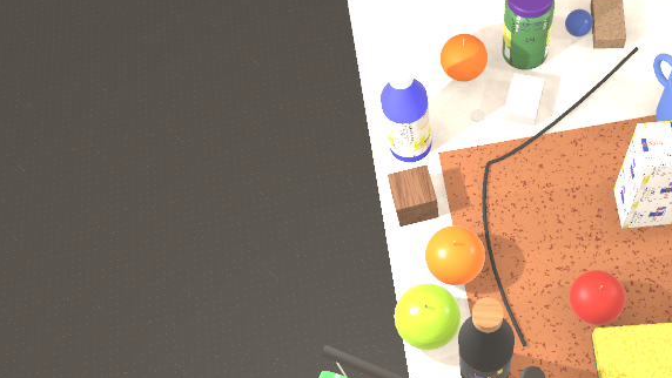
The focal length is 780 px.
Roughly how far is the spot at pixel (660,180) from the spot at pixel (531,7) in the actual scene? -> Looks like 29.3 cm.
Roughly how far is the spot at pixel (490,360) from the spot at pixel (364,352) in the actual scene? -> Looks like 94.4 cm.
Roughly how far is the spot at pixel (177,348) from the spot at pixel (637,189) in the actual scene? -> Looks like 120.1 cm.
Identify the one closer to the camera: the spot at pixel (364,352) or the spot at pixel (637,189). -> The spot at pixel (637,189) is closer.
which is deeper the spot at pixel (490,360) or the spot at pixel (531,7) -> The more distant is the spot at pixel (531,7).
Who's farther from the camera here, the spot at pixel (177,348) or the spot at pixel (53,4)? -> Probably the spot at pixel (53,4).
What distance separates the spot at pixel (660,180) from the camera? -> I'd say 87.6 cm.
